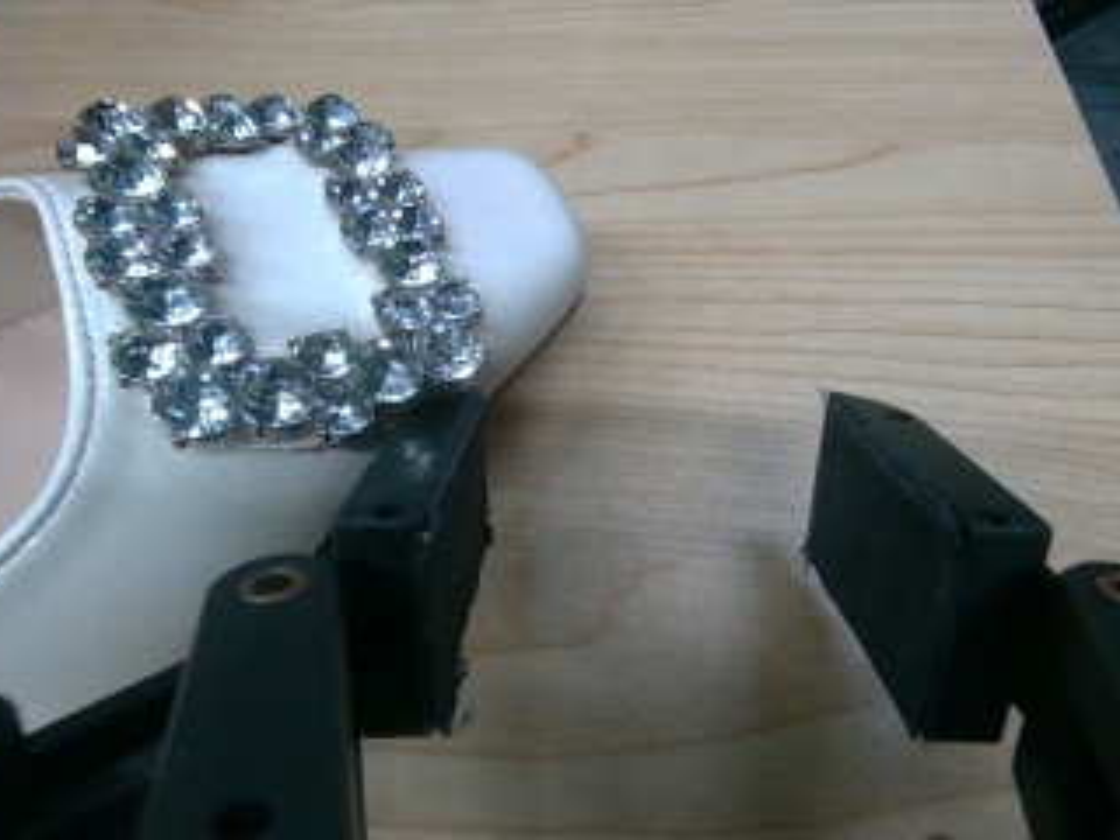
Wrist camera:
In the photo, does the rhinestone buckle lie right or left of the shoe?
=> Right.
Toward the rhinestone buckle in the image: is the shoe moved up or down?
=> Up.
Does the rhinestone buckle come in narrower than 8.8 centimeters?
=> Yep.
